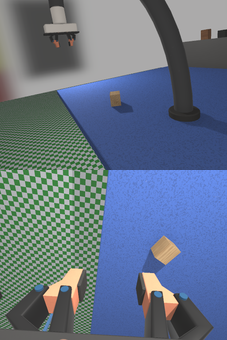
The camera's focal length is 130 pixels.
Q1. How much greater is the camera distance to point column 34, row 226 than to the block at column 164, row 250? Answer in a sentence.
A1. Measured from the camera, point column 34, row 226 sits behind the block at column 164, row 250 by 86.3 cm.

Q2. quick q: point column 140, row 265 farther from cam than point column 6, row 198?
A2. no

Q3. Can you tell if point column 213, row 234 is closer to the camera than point column 24, row 289?
A3. yes

Q4. Estimate, in the real 3D scene, the distance from the block at column 164, row 250 to point column 140, row 265. Answer in a sentence.
A4. The distance of the block at column 164, row 250 from point column 140, row 265 is about 10.7 cm.

Q5. How far is point column 188, row 200 from point column 24, row 289? Answer in a sentence.
A5. Point column 24, row 289 lies at a distance from point column 188, row 200 of about 195.5 cm.

Q6. What is the distance between the camera and point column 188, row 200? Answer in a sentence.
A6. The distance from the camera to point column 188, row 200 is 31.2 cm.

Q7. Distance of point column 121, row 202 from the lens? Answer in a sentence.
A7. Measured from the camera, point column 121, row 202 is 31.9 cm away.

